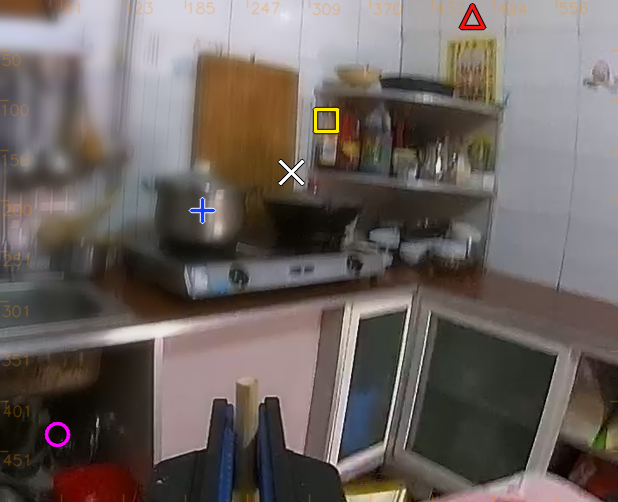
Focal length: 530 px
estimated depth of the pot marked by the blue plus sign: 4.3 feet
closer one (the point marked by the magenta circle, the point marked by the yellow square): the point marked by the magenta circle
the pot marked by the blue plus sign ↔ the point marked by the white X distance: 2.4 feet
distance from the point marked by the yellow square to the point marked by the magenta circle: 4.9 feet
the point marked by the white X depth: 6.5 feet
